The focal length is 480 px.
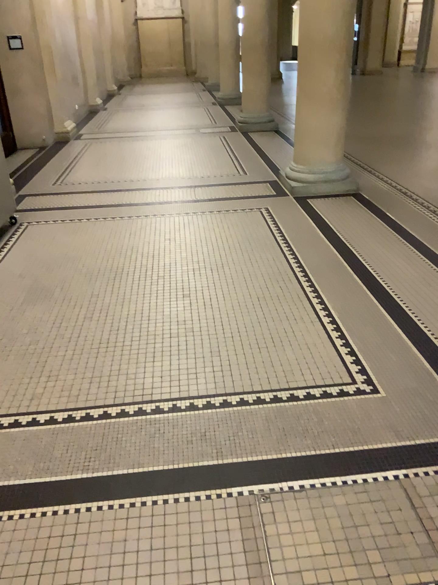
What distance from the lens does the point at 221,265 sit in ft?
11.8

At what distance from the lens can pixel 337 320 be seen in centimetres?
285

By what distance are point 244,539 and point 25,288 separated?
96.5 inches

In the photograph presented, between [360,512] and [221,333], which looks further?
[221,333]

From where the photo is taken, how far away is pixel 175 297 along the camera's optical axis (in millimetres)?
3195

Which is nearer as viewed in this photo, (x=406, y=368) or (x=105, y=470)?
(x=105, y=470)

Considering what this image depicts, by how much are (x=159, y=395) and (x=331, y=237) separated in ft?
7.48

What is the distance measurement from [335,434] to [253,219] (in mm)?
2745

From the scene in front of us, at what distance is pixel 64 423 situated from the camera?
2.17 m

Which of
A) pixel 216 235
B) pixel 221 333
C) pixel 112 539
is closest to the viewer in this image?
pixel 112 539

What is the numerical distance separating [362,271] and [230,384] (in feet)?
4.98

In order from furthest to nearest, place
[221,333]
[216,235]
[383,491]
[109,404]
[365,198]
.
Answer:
[365,198]
[216,235]
[221,333]
[109,404]
[383,491]

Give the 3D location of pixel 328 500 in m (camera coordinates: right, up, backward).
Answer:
(0.40, -0.77, -1.74)

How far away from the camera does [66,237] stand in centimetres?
427

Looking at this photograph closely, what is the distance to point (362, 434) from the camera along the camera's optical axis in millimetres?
2025

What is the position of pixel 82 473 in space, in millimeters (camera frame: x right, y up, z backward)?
(-534, -733, -1901)

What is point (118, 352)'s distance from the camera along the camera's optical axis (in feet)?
8.69

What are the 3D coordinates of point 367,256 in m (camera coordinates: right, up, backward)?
(1.12, 0.23, -3.64)

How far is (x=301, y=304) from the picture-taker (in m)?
3.04

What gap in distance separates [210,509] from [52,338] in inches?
59.3

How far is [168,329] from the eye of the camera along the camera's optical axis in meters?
2.85

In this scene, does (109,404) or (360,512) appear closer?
(360,512)

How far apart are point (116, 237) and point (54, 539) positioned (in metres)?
2.88
